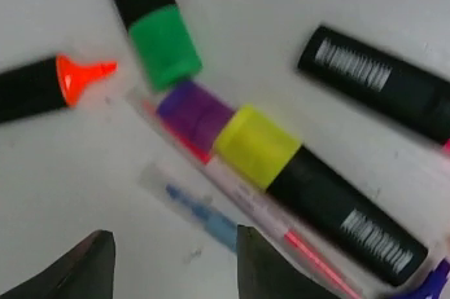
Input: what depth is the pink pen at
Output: 244 mm
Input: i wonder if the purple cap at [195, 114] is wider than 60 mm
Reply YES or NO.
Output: NO
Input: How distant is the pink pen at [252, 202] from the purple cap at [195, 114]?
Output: 50 mm
